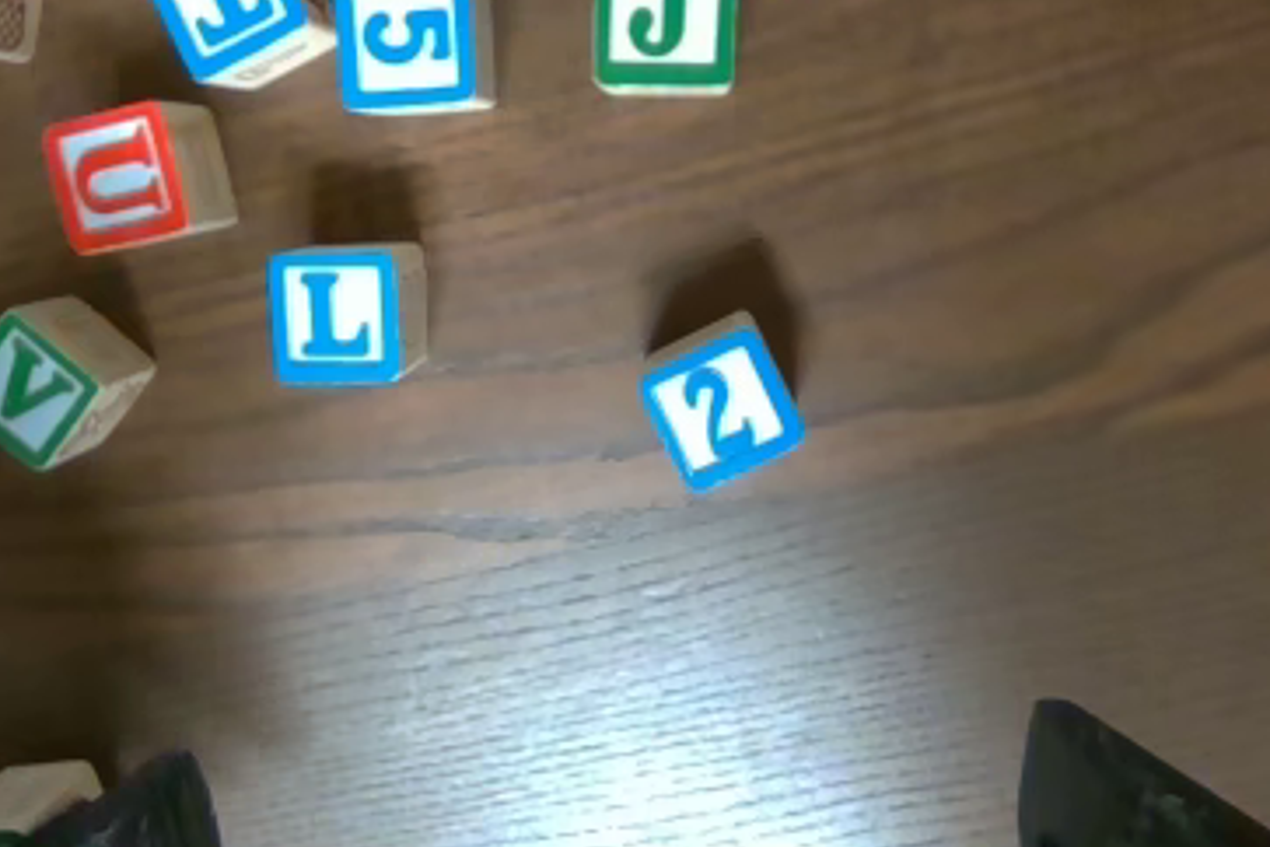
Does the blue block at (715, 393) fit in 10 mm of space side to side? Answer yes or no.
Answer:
No
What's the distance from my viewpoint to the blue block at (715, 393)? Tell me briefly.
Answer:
The blue block at (715, 393) sits 10.1 in from the camera.
